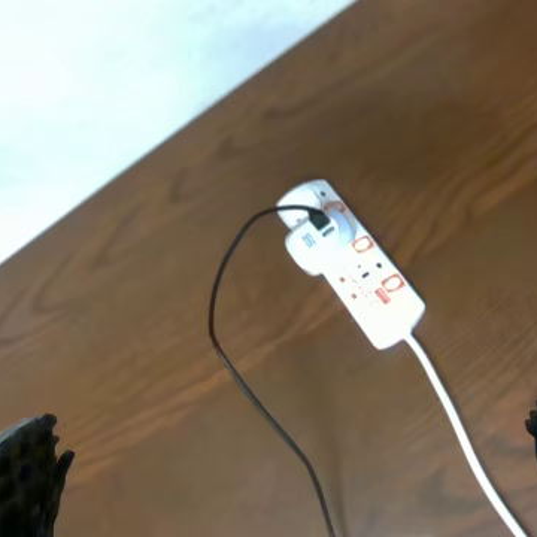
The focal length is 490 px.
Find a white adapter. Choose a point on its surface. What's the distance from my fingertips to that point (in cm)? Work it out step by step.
Where the fingertips would meet: at (277, 443), depth ≈ 9.5 cm
White adapter: at (334, 251), depth ≈ 49.8 cm
Ahead = object depth - fingertip depth = 49.8 - 9.5 = 40.3 cm
Right of the fingertips ≈ 5.8 cm
Down from the fingertips ≈ -5.0 cm
Distance = √(ahead² + right² + down²) = √(40.3² + 5.8² + (-5.0)²) = 41.0 cm
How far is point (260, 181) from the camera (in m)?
0.615
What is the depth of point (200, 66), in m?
0.624
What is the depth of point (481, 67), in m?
0.568
